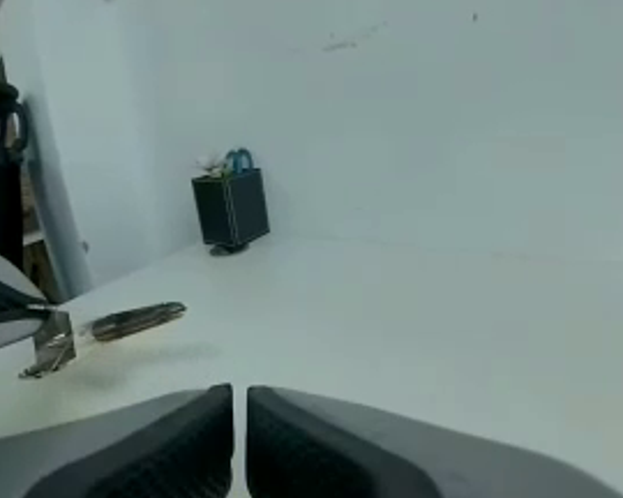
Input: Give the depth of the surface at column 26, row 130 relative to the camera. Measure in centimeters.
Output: 68.2 cm.
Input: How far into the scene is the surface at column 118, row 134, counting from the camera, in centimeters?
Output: 74.6 cm.
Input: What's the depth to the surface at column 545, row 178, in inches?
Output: 15.1 in.
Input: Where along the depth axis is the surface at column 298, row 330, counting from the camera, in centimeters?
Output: 35.3 cm.
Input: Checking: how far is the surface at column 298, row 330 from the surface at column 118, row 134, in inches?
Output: 27.8 in.
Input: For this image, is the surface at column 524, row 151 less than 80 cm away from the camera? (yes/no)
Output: Yes.
